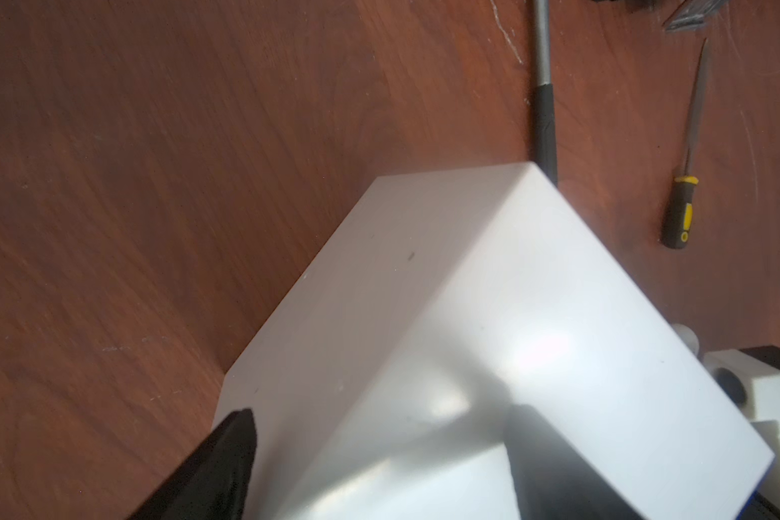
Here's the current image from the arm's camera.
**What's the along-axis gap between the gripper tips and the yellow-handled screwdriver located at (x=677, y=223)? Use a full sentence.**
Along the tool axis, the yellow-handled screwdriver located at (x=677, y=223) sits beyond the tool tip by 21.0 cm.

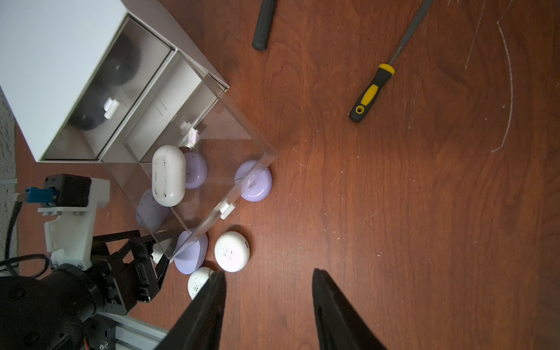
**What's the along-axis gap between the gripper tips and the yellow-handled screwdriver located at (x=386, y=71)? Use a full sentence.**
Along the tool axis, the yellow-handled screwdriver located at (x=386, y=71) sits beyond the tool tip by 16.5 cm.

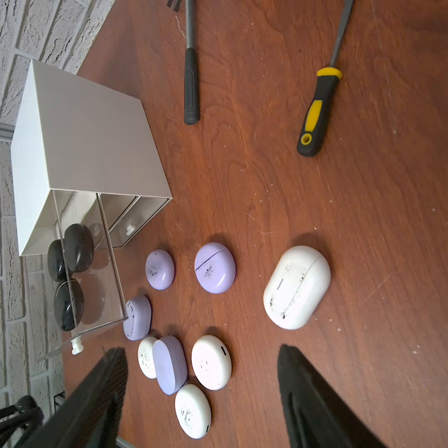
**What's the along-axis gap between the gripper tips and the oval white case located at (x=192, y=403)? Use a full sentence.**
Along the tool axis, the oval white case located at (x=192, y=403) sits beyond the tool tip by 10.1 cm.

